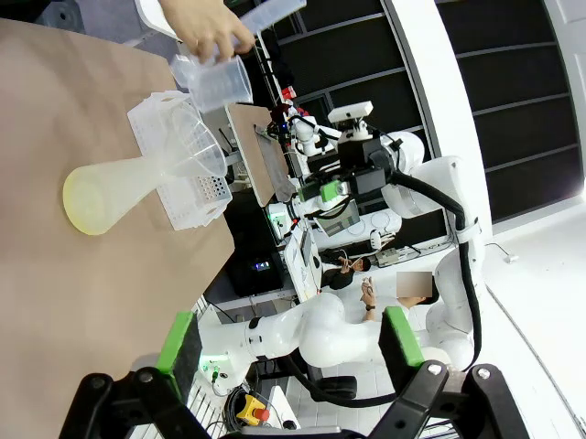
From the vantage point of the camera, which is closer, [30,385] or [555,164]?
[30,385]

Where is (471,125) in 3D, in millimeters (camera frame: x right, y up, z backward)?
(2566, 1436, -4107)

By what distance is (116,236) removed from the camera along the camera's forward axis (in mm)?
485

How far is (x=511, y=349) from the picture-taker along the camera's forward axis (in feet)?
8.009

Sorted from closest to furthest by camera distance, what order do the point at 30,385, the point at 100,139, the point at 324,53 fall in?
1. the point at 30,385
2. the point at 100,139
3. the point at 324,53

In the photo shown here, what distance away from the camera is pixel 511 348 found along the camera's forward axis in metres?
2.455

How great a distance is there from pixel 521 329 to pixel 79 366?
11.428ft

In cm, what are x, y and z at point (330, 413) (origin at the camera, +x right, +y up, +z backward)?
(32.0, -156.2, -243.8)

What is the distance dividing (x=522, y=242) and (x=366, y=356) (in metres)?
4.514

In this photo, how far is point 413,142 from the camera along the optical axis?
619 mm

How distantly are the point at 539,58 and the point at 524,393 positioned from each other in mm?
4821

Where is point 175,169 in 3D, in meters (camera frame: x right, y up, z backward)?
(-0.148, 0.072, -0.399)

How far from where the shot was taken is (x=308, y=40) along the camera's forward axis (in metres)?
4.314

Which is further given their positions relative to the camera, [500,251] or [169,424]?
[500,251]

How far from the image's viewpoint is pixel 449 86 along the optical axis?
399.7 centimetres

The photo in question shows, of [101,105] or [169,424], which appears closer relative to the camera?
[169,424]

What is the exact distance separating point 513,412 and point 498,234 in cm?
537.3

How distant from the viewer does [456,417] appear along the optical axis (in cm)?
9.6

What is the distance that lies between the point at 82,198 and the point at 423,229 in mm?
5011

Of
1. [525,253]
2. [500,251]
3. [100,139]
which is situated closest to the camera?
[100,139]

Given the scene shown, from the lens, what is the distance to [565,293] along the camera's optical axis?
2698 millimetres

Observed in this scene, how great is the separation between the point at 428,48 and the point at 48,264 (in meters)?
4.889

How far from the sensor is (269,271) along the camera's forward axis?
295.9 cm
